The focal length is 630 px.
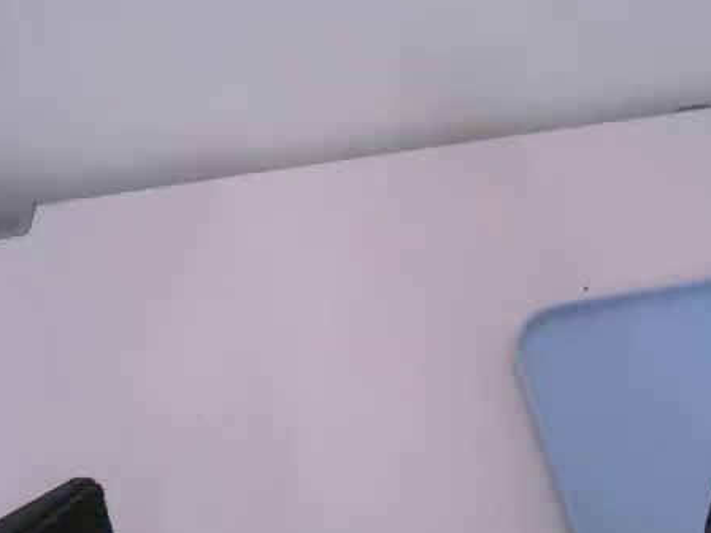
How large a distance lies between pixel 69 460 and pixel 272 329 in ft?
0.440

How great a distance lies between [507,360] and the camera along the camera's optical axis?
0.366 meters

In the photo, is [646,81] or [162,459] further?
[646,81]

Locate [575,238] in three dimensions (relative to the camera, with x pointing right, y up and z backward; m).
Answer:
(0.153, 0.019, -0.423)

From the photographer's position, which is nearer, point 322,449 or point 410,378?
point 322,449

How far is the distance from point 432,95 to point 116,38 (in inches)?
8.82

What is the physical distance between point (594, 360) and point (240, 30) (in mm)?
313

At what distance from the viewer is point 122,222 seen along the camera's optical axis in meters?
0.476

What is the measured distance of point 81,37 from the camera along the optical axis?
0.422m

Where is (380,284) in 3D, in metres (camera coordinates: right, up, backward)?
(0.017, -0.012, -0.413)

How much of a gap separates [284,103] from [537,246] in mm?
214

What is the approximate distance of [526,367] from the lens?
35.8 centimetres

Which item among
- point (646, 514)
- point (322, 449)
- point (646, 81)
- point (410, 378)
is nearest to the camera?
point (646, 514)

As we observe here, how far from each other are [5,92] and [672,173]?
1.586 feet

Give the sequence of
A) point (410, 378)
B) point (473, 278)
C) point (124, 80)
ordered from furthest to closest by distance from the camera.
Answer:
point (124, 80) > point (473, 278) > point (410, 378)

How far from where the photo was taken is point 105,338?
0.405 metres

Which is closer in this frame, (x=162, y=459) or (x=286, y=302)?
(x=162, y=459)

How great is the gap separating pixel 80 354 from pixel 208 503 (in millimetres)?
137

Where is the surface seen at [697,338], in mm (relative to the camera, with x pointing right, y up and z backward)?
(206, -43, -358)

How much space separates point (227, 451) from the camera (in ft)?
1.136

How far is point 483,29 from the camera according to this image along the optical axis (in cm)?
44.3

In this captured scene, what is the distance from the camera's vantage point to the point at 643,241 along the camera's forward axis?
0.415m

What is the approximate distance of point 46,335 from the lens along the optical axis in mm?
411
